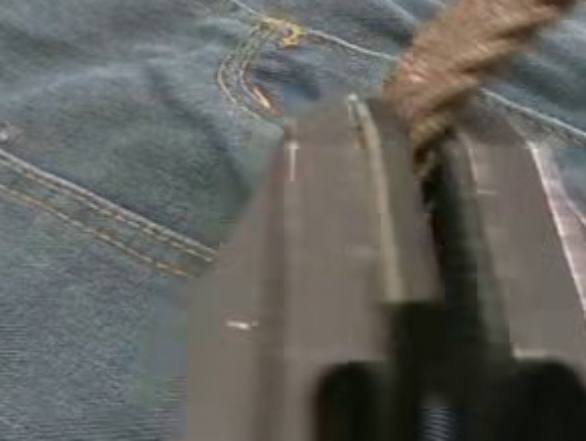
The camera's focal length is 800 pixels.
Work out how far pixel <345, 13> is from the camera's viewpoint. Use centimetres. Approximately 24.7 cm.
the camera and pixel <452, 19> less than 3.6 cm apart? No.
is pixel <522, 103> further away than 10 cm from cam Yes.
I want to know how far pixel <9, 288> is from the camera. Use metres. Approximately 0.198 m.
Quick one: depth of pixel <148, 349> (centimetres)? Approximately 18.3 cm.
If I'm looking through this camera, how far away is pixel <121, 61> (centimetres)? Approximately 24.8 cm.
